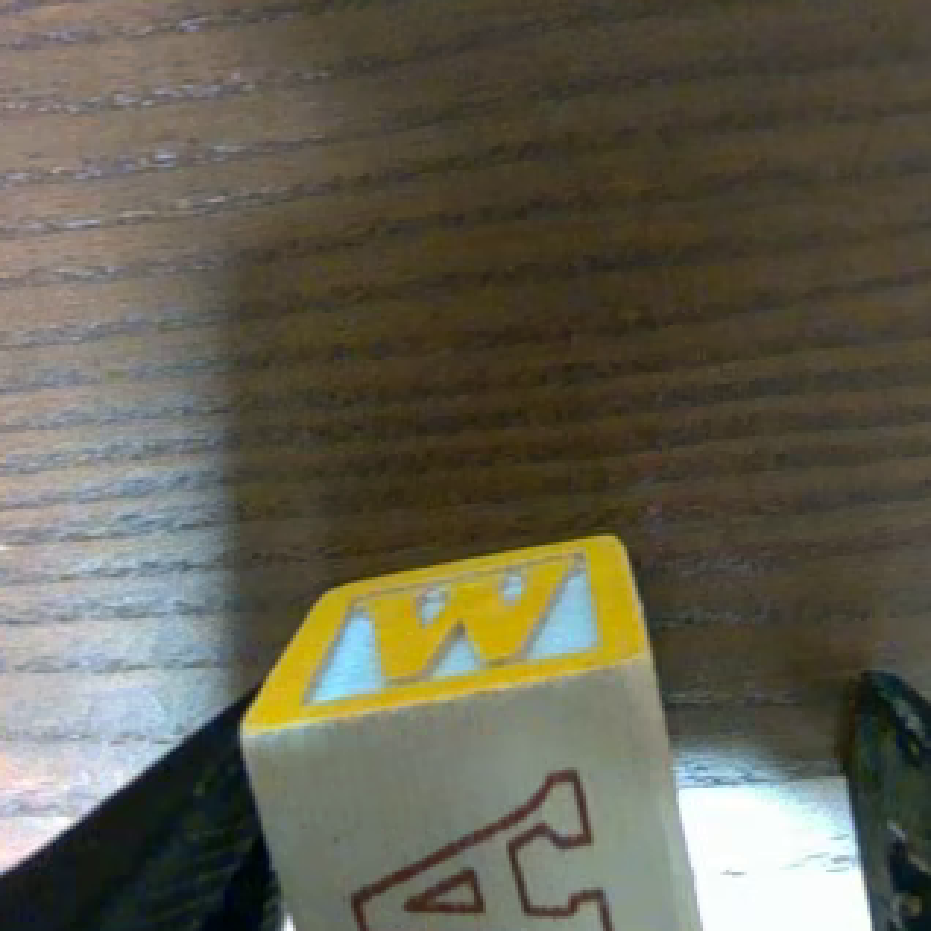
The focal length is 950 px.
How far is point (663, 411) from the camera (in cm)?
9.1
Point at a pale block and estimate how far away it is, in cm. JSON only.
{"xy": [455, 727], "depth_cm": 6.5}
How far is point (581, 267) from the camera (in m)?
0.089
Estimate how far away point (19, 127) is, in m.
0.087
